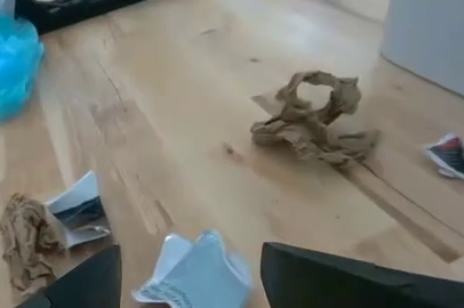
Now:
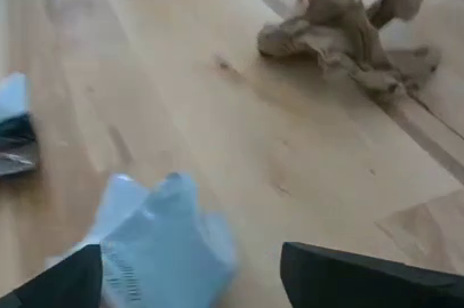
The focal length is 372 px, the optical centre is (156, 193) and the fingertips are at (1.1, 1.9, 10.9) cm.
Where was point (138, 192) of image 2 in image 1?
[186, 243]
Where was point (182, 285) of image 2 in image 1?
[220, 301]
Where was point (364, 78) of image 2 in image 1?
[325, 156]
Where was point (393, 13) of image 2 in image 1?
[340, 111]
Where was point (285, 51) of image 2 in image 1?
[271, 141]
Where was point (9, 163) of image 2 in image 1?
[93, 232]
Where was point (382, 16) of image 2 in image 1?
[333, 112]
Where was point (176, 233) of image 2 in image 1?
[212, 269]
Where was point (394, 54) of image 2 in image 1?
[343, 139]
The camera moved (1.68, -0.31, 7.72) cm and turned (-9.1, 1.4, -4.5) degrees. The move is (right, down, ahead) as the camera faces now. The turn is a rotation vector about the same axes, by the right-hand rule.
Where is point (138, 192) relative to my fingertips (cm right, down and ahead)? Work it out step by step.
Same point in image 1: (186, 243)
Lens distortion: small
Without the rotation = (186, 243) rotated by (9.1, -1.4, 4.5) degrees = (175, 185)
Parallax in x = 175 - 138 = 37 px
Pixels from centre = 175 - 156 = 19 px
Depth = (focal length · move right - pixels from centre · move ahead) / parallax = (372 · 1.68 - 19 · 7.72) / 37 = (624.96 - 146.68) / 37 = 478.28 / 37 = 12.9 cm
Right of the camera = (x - centre x) · depth / focal length = (138 - 156) · 12.9 / 372 = -0.6 cm
Down from the camera = (y - centre y) · depth / focal length = (192 - 193) · 12.9 / 372 = 0.0 cm
From the fingertips = (right, down, depth) - fingertips = (-0.6, 0.0, 12.9) - (1.1, 1.9, 10.9) = (-1.7, -1.9, 2.0) cm
Between the fingers? no
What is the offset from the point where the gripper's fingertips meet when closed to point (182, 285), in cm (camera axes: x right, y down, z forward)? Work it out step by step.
Same point in image 1: (220, 301)
Lens distortion: small
Without the rotation = (220, 301) rotated by (9.1, -1.4, 4.5) degrees = (203, 243)
Parallax in y = 243 - 285 = -42 px
Pixels from centre = 243 - 193 = 50 px
Depth = (focal length · move down - pixels from centre · move ahead) / parallax = (372 · (-0.31) - 50 · 7.72) / (-42) = (-115.32 - 386) / (-42) = -501.32 / (-42) = 11.9 cm
Right of the camera = (x - centre x) · depth / focal length = (182 - 156) · 11.9 / 372 = 0.8 cm
Down from the camera = (y - centre y) · depth / focal length = (285 - 193) · 11.9 / 372 = 2.9 cm
From the fingertips = (right, down, depth) - fingertips = (0.8, 2.9, 11.9) - (1.1, 1.9, 10.9) = (-0.3, 1.0, 1.0) cm
Between the fingers? maybe
